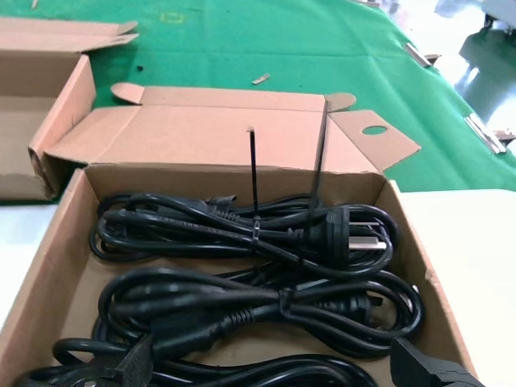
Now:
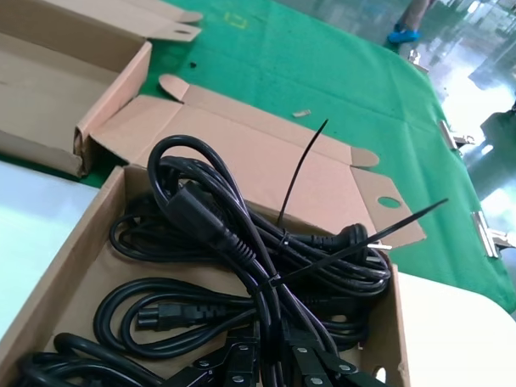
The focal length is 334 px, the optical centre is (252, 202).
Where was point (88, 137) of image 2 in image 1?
[44, 154]
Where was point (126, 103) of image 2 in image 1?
[79, 119]
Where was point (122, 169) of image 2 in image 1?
[82, 170]
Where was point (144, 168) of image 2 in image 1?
[105, 164]
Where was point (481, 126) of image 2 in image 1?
[460, 52]
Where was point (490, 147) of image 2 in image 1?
[476, 70]
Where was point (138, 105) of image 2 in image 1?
[94, 117]
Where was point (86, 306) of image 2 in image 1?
[87, 316]
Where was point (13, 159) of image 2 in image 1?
out of view
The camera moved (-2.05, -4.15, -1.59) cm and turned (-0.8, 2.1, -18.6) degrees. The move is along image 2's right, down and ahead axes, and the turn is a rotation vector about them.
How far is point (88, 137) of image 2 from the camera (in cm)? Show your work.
In image 1: (44, 154)
Lens distortion: small
Without the rotation = (44, 154) rotated by (0.8, -2.1, 18.6) degrees = (54, 81)
Parallax in y = 81 − 137 = -56 px
Pixels from centre = 81 − 202 = -121 px
Depth = (focal length × move down − pixels from centre × move ahead) / parallax = (334 × (-4.15) − (-121) × (-1.59)) / (-56) = (-1386.1 − 192.39) / (-56) = -1578.49 / (-56) = 28.2 cm
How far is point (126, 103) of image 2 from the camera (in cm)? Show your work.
In image 1: (79, 119)
Lens distortion: small
Without the rotation = (79, 119) rotated by (0.8, -2.1, 18.6) degrees = (100, 58)
Parallax in y = 58 − 103 = -45 px
Pixels from centre = 58 − 202 = -144 px
Depth = (focal length × move down − pixels from centre × move ahead) / parallax = (334 × (-4.15) − (-144) × (-1.59)) / (-45) = (-1386.1 − 228.96) / (-45) = -1615.06 / (-45) = 35.9 cm
